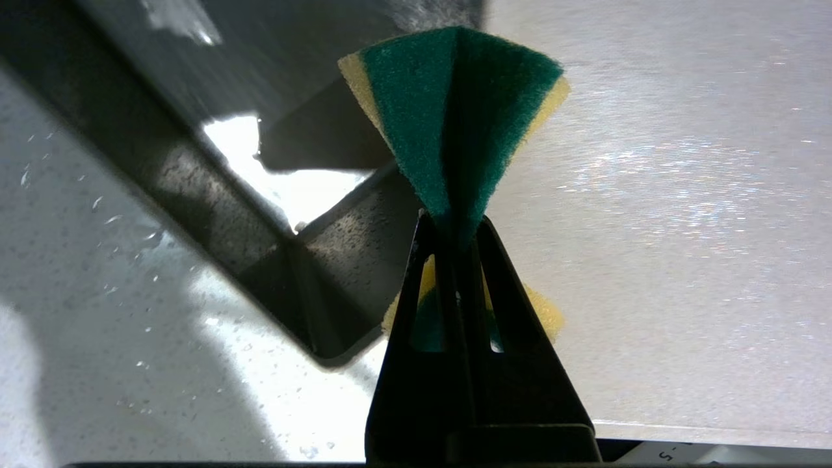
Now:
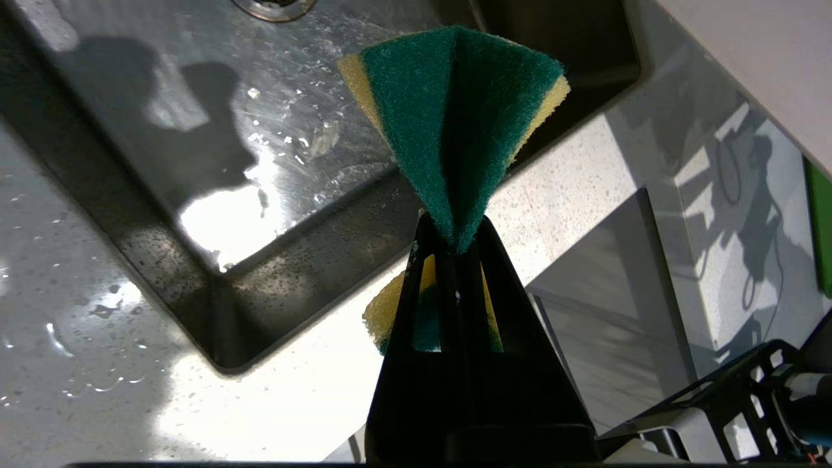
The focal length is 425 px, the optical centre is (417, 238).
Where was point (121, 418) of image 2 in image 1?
[238, 415]
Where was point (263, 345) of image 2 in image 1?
[360, 332]
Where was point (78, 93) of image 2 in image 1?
[131, 56]
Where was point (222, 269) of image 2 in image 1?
[294, 231]
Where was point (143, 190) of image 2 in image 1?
[210, 157]
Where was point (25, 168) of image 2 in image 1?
[113, 188]
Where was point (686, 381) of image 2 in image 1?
hidden
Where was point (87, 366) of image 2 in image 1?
[202, 374]
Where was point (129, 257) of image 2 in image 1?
[223, 263]
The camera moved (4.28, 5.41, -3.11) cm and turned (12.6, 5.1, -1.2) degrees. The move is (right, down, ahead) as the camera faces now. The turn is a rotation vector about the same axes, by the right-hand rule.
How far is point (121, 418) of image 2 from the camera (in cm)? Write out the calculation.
Same point in image 1: (238, 415)
Lens distortion: small
Without the rotation = (238, 415) rotated by (-12.6, -5.1, 1.2) degrees = (158, 545)
Disparity in y = 545 - 418 = 127 px
Pixels from centre = 545 - 238 = 307 px
Depth = (focal length * move down - pixels from centre * move ahead) / disparity = (425 * 5.41 - 307 * (-3.11)) / 127 = (2299.25 - (-954.77)) / 127 = 3254.02 / 127 = 25.6 cm
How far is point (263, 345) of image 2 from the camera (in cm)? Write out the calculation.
Same point in image 1: (360, 332)
Lens distortion: small
Without the rotation = (360, 332) rotated by (-12.6, -5.1, 1.2) degrees = (311, 438)
Disparity in y = 438 - 345 = 93 px
Pixels from centre = 438 - 238 = 200 px
Depth = (focal length * move down - pixels from centre * move ahead) / disparity = (425 * 5.41 - 200 * (-3.11)) / 93 = (2299.25 - (-622)) / 93 = 2921.25 / 93 = 31.4 cm
